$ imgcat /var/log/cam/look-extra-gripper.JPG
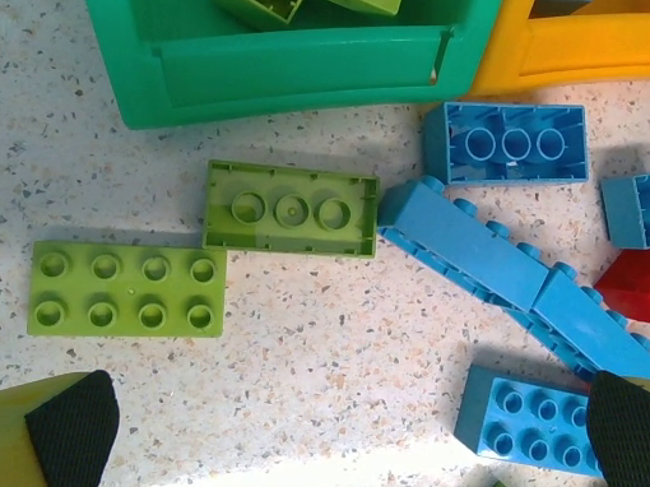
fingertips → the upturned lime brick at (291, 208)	10.3 centimetres
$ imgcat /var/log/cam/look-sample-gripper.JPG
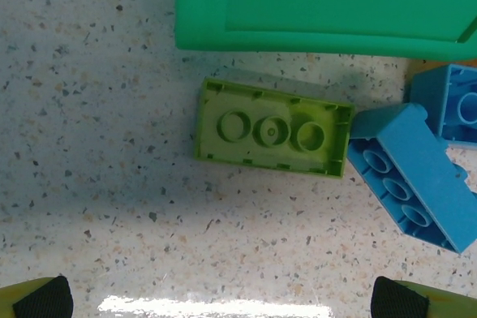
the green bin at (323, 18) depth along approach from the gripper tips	4.9 centimetres
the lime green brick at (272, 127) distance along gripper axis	5.9 centimetres
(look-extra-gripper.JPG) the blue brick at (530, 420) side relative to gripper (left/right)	Right
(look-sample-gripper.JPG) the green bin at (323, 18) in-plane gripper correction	Right by 3.2 centimetres; up by 7.3 centimetres
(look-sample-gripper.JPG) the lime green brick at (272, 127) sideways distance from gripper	Right by 2.1 centimetres
